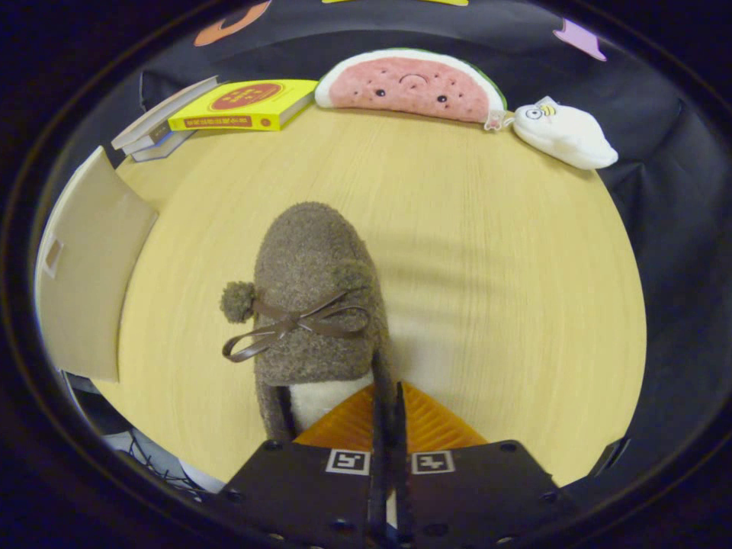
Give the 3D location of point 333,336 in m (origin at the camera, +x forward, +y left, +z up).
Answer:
(0.117, 0.016, -0.035)

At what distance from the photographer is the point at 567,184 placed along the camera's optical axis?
26.5 cm

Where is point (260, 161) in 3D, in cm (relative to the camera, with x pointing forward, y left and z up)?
(26.8, 14.4, 16.8)

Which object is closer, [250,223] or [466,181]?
[250,223]

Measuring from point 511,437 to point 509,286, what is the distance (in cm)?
16.7

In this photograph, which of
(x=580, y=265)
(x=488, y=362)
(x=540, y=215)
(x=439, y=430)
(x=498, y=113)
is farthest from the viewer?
(x=498, y=113)

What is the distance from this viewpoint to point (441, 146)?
0.929 feet

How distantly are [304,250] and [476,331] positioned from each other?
0.152 metres

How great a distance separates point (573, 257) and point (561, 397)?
18.5cm

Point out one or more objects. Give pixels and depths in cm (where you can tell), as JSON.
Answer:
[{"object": "wooden table", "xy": [499, 290], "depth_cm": 19.9}, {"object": "brown fuzzy slipper", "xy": [316, 297], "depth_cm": 12.5}, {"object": "pale panel", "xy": [83, 282]}, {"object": "watermelon plush", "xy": [412, 85]}, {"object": "white plush", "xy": [566, 136], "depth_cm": 21.9}, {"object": "yellow book", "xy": [244, 104]}]

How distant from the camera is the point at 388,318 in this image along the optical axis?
19.1cm

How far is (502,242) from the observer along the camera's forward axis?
220 mm

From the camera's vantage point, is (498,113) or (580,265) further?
(498,113)

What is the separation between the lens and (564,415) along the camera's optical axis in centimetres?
14.0

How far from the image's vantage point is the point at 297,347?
0.370 feet

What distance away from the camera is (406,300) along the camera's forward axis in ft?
0.646

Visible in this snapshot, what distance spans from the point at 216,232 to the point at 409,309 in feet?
0.710

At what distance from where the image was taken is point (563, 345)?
17.2cm
